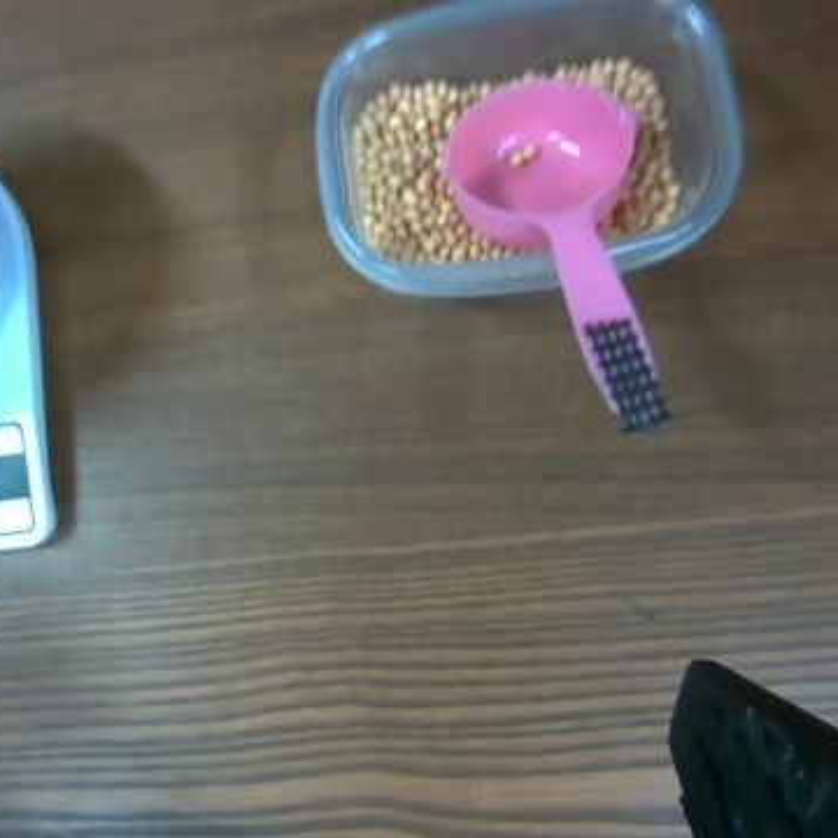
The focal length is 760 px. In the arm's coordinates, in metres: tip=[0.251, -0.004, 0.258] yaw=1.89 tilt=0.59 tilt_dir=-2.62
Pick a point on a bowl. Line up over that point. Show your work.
Bowl: pixel (471, 38)
Where the gripper would land: (389, 576)
Error right in the image ≈ 0.039 m
Error up in the image ≈ 0.225 m
Image right, in the arm's axes = (cos(yaw), sin(yaw)) = (cos(1.89), sin(1.89)) = (-0.314, 0.949)
Image up, in the arm's axes = (-sin(yaw), cos(yaw)) = (-0.949, -0.314)
Move = error right · image right + error up · image up = 0.039 · (-0.314, 0.949) + 0.225 · (-0.949, -0.314) = (-0.226, -0.034) m
New position = tip + move = (0.251, -0.004) + (-0.226, -0.034) = (0.025, -0.038) m
Length of the move = √((-0.226)² + (-0.034)²) = 0.229 m
Lined up before the move (within 0.02 m)? 0.229 ≥ 0.02, so no
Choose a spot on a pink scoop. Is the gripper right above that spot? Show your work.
Pink scoop: pixel (569, 189)
Where the gripper would land: (389, 576)
Error right in the image ≈ 0.078 m
Error up in the image ≈ 0.163 m
Image right, in the arm's axes = (cos(yaw), sin(yaw)) = (cos(1.89), sin(1.89)) = (-0.314, 0.949)
Image up, in the arm's axes = (-sin(yaw), cos(yaw)) = (-0.949, -0.314)
Move = error right · image right + error up · image up = 0.078 · (-0.314, 0.949) + 0.163 · (-0.949, -0.314) = (-0.179, 0.023) m
New position = tip + move = (0.251, -0.004) + (-0.179, 0.023) = (0.072, 0.019) m
Length of the move = √((-0.179)² + 0.023²) = 0.180 m
Lined up (within 0.02 m)? 0.180 ≥ 0.02, so no
